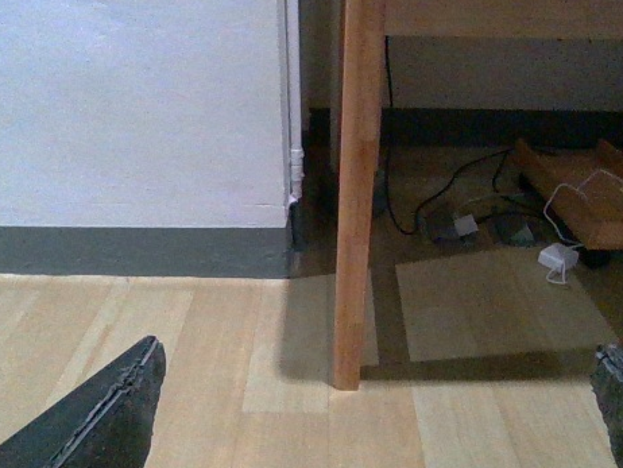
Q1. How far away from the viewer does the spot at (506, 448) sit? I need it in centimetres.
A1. 66.9 cm.

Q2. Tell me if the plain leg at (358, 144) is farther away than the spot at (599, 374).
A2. Yes.

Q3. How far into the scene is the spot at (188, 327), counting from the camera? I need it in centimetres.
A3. 88.2 cm.

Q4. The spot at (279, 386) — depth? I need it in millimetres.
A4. 774 mm.

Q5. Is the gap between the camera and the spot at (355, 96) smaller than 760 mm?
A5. Yes.

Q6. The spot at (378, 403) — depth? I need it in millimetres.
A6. 739 mm.

